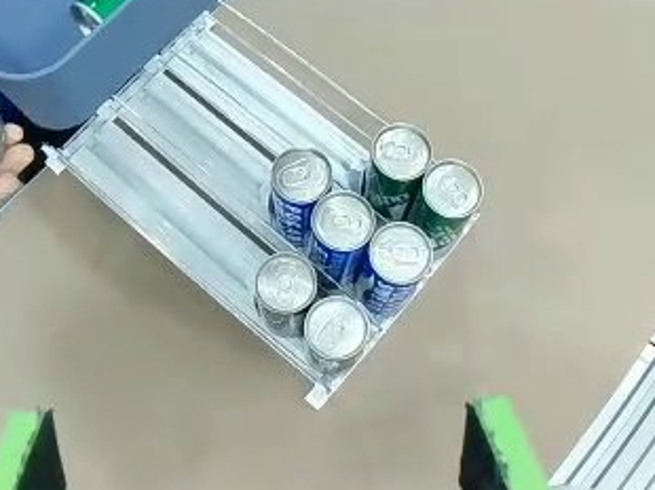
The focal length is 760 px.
Question: Which side of the blue beverage can seen at 341,218 is the green can seen at 444,208 not on, right or left? Return JSON.
Answer: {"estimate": "left"}

Question: Which side edge, right or left, could the green can seen at 444,208 reach with the shorter sideways trip? Return JSON.
Answer: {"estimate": "right"}

